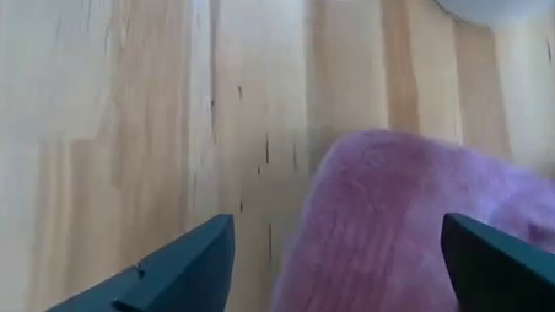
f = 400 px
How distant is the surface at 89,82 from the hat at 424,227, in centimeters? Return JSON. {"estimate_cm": 16.0}
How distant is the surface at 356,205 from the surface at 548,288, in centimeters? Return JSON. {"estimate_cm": 10.0}
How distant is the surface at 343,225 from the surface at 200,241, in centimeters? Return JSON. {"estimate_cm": 8.6}
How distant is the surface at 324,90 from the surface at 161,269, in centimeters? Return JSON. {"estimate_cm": 14.9}
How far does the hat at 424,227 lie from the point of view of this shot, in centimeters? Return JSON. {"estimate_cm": 16.0}
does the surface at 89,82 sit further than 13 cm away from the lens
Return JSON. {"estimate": true}
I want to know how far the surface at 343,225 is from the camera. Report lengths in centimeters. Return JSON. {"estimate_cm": 16.0}
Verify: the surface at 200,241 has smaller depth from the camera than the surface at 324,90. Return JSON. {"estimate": true}
